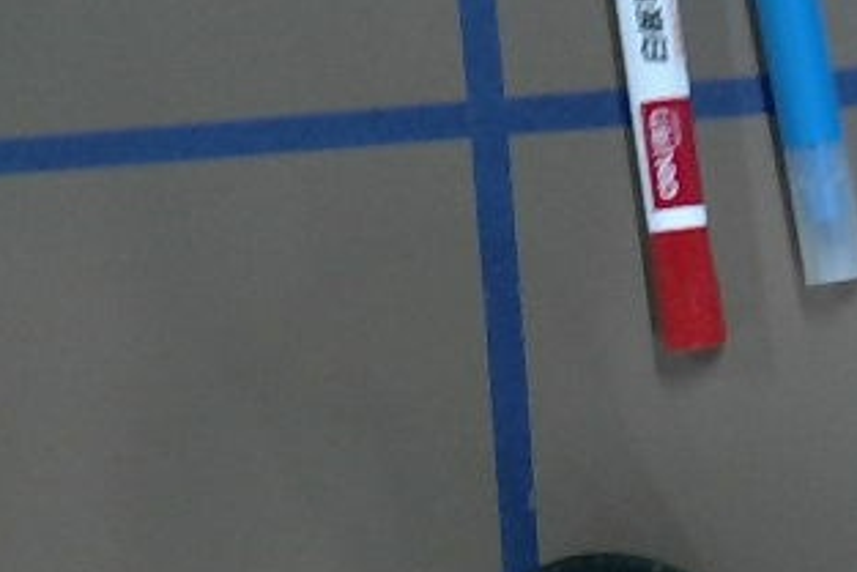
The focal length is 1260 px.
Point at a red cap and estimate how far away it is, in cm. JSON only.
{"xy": [685, 286], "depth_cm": 31.6}
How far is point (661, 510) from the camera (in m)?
0.332
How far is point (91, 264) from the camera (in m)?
0.346
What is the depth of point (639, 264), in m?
0.329
